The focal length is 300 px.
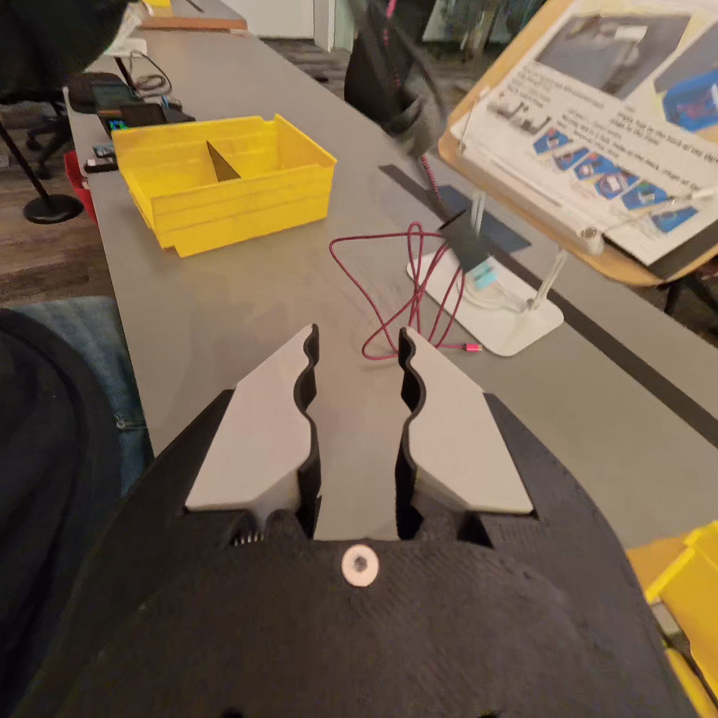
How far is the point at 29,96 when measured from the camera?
1422mm

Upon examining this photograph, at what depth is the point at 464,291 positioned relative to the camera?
0.48m

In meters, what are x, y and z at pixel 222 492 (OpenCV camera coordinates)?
(-0.029, 0.029, 0.064)

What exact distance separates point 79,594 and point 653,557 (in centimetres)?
33.2

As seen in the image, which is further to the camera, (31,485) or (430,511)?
(31,485)

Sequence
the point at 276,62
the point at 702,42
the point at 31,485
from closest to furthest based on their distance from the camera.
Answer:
the point at 31,485
the point at 702,42
the point at 276,62

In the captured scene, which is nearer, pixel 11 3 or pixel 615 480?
pixel 11 3

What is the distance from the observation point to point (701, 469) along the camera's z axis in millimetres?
350

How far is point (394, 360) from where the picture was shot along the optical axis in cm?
39.6

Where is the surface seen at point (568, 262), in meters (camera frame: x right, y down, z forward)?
(0.396, -0.183, 0.570)

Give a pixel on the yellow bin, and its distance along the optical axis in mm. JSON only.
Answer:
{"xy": [233, 182], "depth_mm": 421}

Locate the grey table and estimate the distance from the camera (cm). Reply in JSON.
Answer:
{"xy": [241, 349], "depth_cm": 38.2}

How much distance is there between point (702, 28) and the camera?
275mm

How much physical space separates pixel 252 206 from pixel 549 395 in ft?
1.66

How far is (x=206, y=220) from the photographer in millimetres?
441

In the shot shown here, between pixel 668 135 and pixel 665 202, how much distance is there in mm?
66

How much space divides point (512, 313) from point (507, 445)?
449 mm

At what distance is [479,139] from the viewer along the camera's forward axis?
1.206 ft

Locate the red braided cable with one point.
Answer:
(411,295)

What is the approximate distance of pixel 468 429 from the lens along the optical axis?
0.264ft
